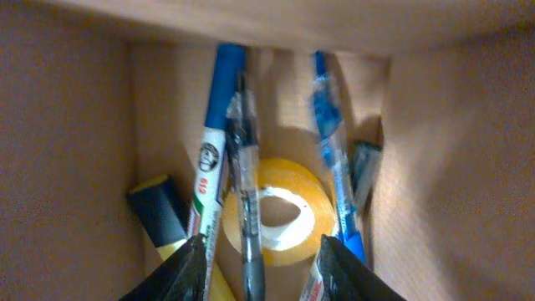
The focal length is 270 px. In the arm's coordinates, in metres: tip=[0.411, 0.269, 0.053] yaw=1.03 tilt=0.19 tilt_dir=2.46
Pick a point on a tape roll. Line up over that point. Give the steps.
Tape roll: pixel (287, 182)
Where the gripper would land: (263, 205)
Offset right in the image ≈ 0.012 m
Offset up in the image ≈ 0.009 m
Image right, in the arm's axes = (cos(yaw), sin(yaw)) = (cos(1.03), sin(1.03)) = (0.515, 0.857)
Image up, in the arm's axes = (-sin(yaw), cos(yaw)) = (-0.857, 0.515)
Move = offset right × image right + offset up × image up = 0.012 × (0.515, 0.857) + 0.009 × (-0.857, 0.515) = (-0.002, 0.015) m
Goal = tip + move = (0.411, 0.269) + (-0.002, 0.015) = (0.409, 0.284) m
Length of the move = √((-0.002)² + 0.015²) = 0.015 m
Lined up already (within 0.02 m)? 0.015 < 0.02, so yes
